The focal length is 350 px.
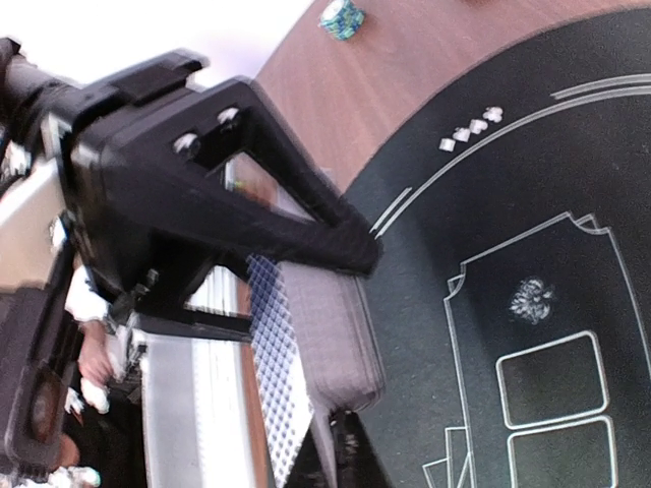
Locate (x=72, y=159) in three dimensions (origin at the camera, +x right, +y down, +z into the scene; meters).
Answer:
(-0.075, -0.024, 0.079)

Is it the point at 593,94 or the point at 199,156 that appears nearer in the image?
the point at 199,156

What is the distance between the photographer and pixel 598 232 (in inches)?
4.38

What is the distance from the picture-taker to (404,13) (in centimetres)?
24.4

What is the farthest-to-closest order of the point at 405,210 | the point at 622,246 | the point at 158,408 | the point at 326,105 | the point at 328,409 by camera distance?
the point at 158,408
the point at 326,105
the point at 405,210
the point at 622,246
the point at 328,409

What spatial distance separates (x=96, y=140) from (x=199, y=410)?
1.373ft

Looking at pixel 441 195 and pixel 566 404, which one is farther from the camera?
pixel 441 195

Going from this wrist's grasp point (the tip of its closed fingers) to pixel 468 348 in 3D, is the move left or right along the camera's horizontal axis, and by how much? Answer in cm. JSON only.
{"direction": "right", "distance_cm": 6.3}

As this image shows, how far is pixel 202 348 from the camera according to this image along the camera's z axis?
0.42 metres

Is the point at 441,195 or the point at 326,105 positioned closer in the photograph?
the point at 441,195

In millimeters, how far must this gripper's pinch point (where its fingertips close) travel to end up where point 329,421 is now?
16

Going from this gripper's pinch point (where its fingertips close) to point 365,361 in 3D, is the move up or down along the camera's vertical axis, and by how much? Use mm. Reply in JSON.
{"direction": "up", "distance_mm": 25}

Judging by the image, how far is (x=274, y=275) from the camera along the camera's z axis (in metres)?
0.13

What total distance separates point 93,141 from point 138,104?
2.0 centimetres

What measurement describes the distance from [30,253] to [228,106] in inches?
3.17

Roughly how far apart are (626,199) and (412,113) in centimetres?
14.6

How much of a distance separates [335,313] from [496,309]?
0.302 ft

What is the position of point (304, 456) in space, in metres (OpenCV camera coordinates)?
(-0.006, 0.048, 0.067)

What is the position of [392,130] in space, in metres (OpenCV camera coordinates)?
(0.042, -0.076, 0.227)

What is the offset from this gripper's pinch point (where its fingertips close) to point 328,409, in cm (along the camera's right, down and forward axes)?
(-0.2, -1.3, -1.3)

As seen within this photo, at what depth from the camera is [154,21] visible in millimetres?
430

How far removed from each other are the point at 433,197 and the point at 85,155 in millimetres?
166

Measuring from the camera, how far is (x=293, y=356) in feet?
0.28

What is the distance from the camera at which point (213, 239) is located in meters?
0.09

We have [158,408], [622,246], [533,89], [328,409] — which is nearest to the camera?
[328,409]

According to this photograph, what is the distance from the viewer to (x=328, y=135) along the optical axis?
0.29m

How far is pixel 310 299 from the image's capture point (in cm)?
9.0
